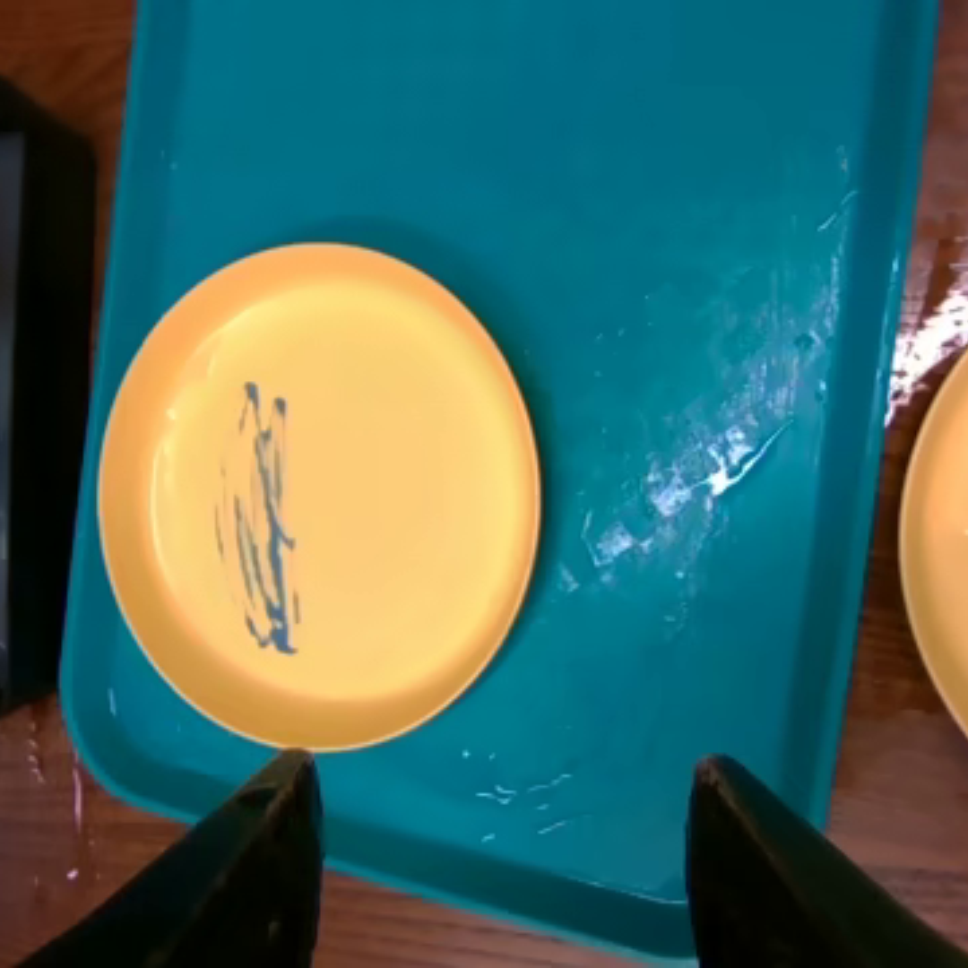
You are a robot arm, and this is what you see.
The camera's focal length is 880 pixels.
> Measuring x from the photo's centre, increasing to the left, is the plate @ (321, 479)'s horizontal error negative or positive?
Positive.
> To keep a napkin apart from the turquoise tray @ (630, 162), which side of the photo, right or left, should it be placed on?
Left.
